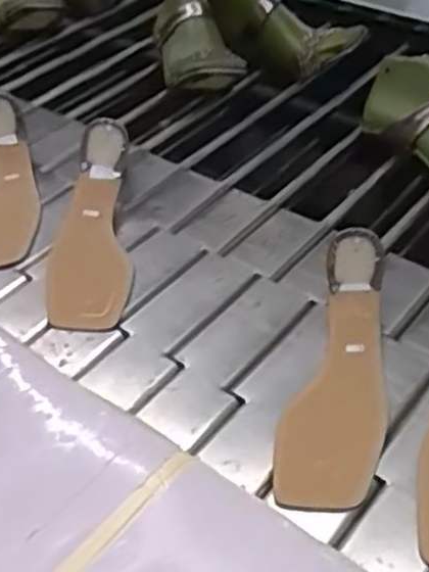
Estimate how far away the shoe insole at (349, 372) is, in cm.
56.4
